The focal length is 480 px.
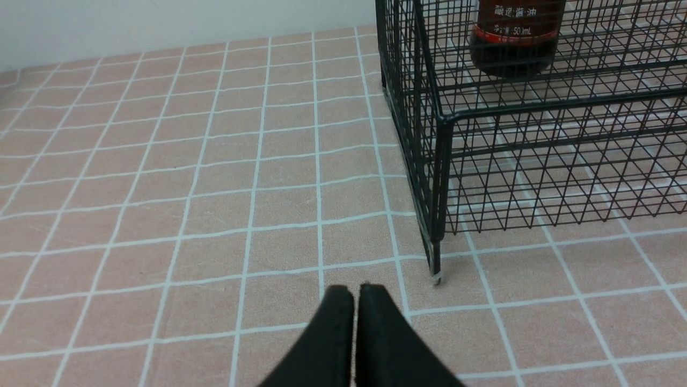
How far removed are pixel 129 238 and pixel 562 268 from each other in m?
0.284

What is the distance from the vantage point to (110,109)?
476 mm

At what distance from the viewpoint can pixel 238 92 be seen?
0.477 m

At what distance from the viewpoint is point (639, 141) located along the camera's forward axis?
1.183 feet

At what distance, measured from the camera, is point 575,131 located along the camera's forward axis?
37.4 cm

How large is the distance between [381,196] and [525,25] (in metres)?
0.168

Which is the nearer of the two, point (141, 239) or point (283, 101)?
point (141, 239)

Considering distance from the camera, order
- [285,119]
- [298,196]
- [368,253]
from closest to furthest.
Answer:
[368,253] → [298,196] → [285,119]

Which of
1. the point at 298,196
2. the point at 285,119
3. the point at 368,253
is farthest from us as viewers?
the point at 285,119

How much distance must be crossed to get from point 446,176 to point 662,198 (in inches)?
7.11

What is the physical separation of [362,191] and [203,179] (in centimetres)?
12.7

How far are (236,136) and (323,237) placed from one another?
15.0 centimetres

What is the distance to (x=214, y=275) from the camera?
308 mm

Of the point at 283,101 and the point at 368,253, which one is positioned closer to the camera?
the point at 368,253

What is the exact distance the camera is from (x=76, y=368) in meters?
0.269

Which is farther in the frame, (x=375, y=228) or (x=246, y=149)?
(x=246, y=149)

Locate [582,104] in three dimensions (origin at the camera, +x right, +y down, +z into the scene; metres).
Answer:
(0.106, -0.043, 0.217)

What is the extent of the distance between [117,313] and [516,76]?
1.142ft

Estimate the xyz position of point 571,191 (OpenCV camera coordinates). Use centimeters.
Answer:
(15.3, -0.5, 32.9)

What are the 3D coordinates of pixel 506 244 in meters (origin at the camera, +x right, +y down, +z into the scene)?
(0.100, 0.028, 0.303)

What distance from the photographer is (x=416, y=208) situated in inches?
13.05

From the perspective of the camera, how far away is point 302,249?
0.317m

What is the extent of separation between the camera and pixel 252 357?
10.37 inches
